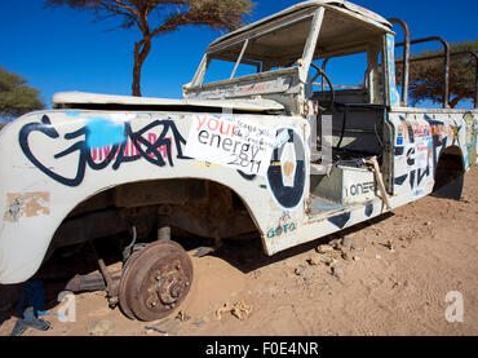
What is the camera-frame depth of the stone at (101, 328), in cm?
182.7
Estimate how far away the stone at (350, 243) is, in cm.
303.1
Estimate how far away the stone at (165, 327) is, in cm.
185.2
